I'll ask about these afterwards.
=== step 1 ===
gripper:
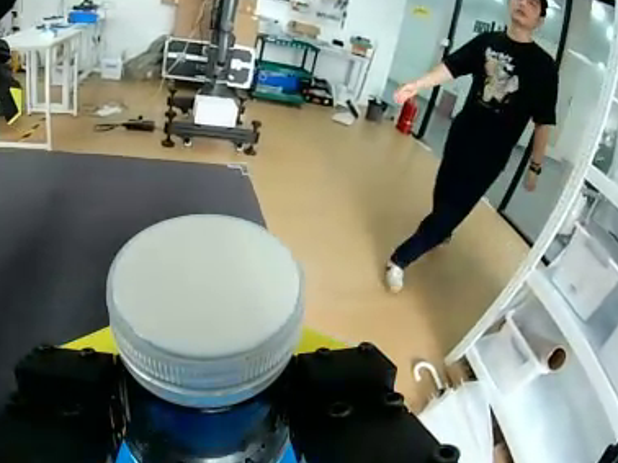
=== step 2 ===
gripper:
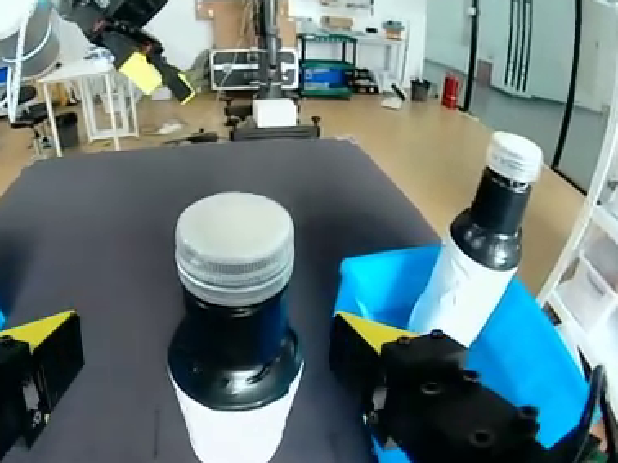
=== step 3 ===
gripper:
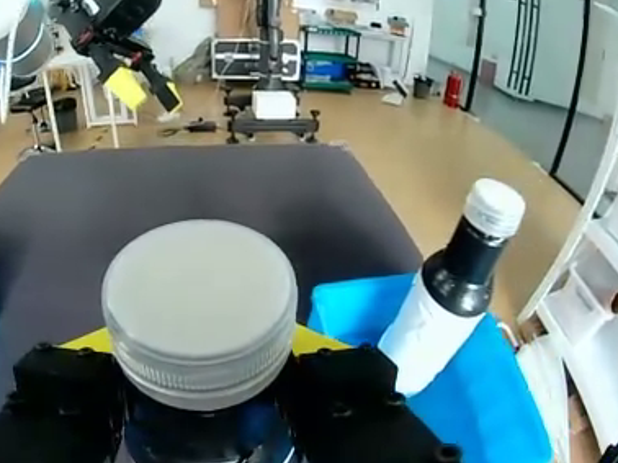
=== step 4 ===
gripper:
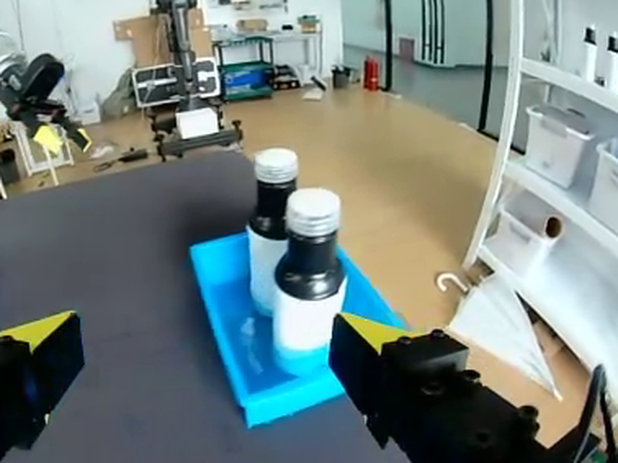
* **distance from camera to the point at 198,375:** 1.1 feet
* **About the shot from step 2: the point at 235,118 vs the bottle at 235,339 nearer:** the bottle at 235,339
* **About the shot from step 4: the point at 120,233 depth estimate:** 1.8 feet
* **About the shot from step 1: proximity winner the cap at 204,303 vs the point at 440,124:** the cap at 204,303
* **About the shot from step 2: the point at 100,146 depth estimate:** 7.7 feet
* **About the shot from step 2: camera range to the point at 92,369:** 0.8 feet
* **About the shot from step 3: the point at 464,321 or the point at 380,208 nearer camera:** the point at 464,321
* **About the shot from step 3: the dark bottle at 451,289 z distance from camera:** 0.7 feet
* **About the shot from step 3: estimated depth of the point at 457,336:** 0.8 feet
